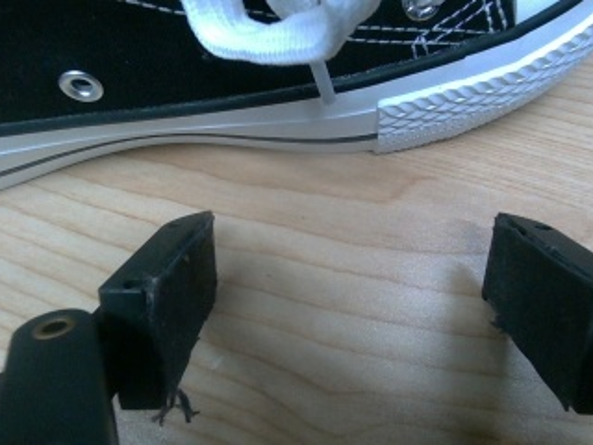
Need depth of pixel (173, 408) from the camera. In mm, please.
Estimated at 93 mm.
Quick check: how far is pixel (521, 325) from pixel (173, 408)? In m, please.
Around 0.078 m, point to point.
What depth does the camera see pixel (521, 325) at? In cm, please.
About 7.8 cm.
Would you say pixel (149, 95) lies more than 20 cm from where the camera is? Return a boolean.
false
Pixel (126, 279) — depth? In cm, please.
I'd estimate 6.3 cm.
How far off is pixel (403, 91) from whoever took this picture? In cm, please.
It's roughly 10.0 cm from the lens.
